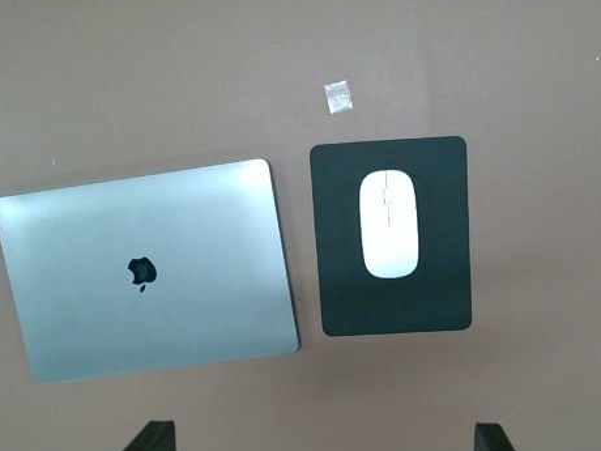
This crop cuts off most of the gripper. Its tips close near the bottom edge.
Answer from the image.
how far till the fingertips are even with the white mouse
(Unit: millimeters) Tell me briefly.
Roughly 373 mm.
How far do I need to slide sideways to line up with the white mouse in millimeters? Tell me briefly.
Close to 40 mm right.
